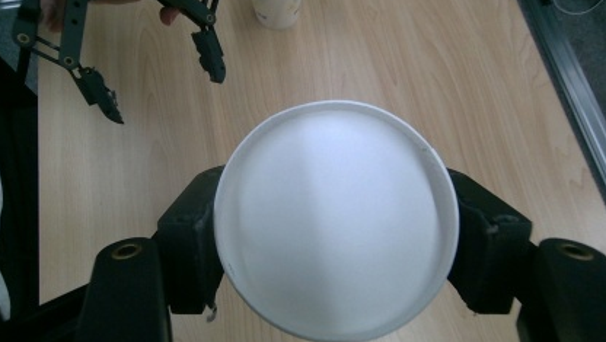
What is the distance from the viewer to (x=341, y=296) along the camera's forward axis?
0.242 ft

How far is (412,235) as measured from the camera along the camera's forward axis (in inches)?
3.02

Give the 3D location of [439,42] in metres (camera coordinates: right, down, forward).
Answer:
(0.169, -0.160, 0.392)

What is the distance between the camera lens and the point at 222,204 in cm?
7.7

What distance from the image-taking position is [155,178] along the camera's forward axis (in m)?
0.339

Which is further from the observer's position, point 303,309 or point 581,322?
point 303,309

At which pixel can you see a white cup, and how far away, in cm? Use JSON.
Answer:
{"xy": [337, 220], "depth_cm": 7.8}

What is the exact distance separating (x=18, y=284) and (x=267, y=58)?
0.348 metres

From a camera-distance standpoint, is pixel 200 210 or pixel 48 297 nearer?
pixel 200 210

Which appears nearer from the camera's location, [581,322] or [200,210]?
[581,322]

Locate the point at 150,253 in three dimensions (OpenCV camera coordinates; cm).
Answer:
(-3.1, 1.7, 6.5)

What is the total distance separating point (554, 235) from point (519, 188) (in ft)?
0.194

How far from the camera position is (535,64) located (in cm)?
38.9

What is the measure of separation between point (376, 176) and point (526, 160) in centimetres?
36.6

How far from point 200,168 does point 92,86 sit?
0.497 feet

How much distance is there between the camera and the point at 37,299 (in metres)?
0.315

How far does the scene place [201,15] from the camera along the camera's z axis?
0.235 metres

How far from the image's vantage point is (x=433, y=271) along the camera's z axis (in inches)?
2.91
